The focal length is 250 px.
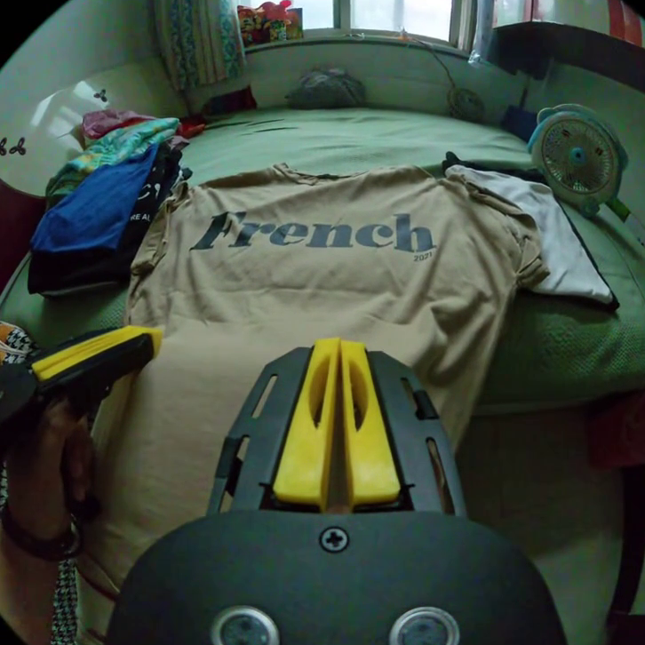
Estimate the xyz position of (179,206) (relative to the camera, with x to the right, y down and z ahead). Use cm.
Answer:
(-33.8, -27.7, 50.9)

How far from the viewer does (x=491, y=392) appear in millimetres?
295

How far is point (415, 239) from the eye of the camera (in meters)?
0.382

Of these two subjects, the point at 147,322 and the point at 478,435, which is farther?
the point at 478,435

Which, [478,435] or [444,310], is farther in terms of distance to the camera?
[478,435]

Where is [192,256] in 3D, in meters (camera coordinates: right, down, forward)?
(-0.237, -0.124, 0.419)

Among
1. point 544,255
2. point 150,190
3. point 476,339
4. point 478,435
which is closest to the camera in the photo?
point 476,339

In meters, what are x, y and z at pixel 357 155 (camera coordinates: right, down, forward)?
(0.088, -0.472, 0.618)

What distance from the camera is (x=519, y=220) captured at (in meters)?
0.315

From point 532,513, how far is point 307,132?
1.605m

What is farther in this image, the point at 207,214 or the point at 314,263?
the point at 207,214

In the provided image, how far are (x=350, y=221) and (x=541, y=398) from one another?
44.0 cm

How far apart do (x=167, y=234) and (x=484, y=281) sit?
1.914 feet

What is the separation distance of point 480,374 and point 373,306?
6.15 inches

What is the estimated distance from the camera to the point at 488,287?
0.293 m

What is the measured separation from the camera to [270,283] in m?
0.356

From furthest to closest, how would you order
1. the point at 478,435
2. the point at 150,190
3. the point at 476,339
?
the point at 478,435
the point at 150,190
the point at 476,339

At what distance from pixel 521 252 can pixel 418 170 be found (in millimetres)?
336

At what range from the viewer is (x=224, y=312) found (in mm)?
340

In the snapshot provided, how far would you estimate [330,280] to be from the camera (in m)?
0.346

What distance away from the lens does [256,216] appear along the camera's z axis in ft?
1.504

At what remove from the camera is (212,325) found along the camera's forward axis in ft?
1.073

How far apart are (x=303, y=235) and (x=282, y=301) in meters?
0.139
